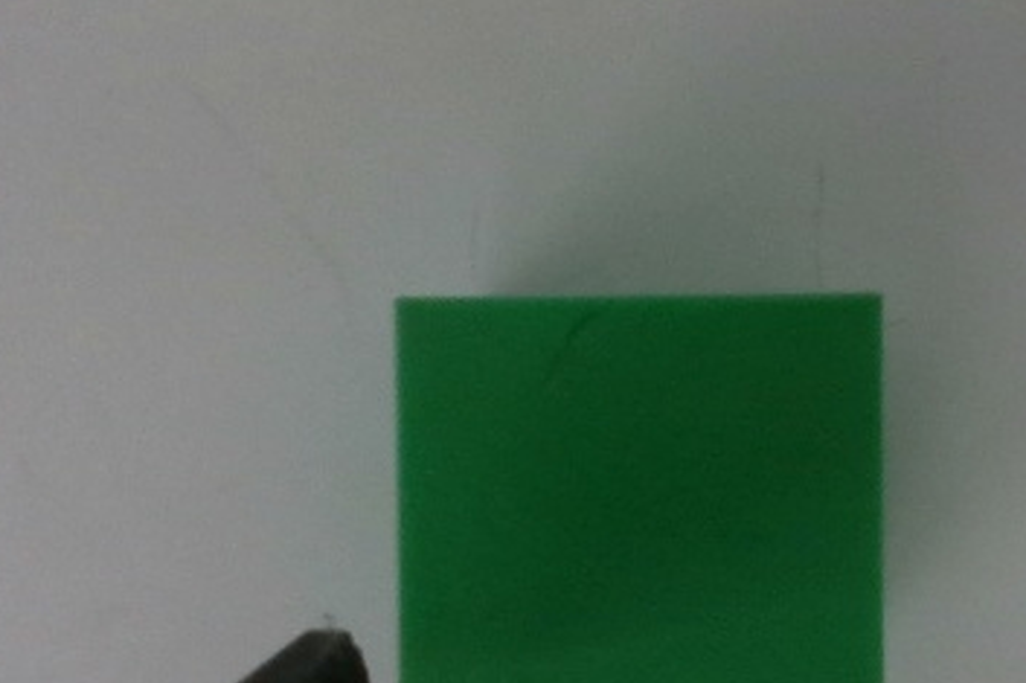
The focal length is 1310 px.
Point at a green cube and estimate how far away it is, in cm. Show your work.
Position in the image: (640, 492)
Edges: (400, 542), (880, 537)
Span in pixels = √((880 - 400)² + (542 - 537)²) = 480 px
Physical span ≈ 5.0 cm
Depth = focal length × physical span / span in pixels = 1310 × 5.0 / 480 = 13.6 cm
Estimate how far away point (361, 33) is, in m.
0.18
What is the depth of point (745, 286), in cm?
18.2
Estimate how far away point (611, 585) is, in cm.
13.7
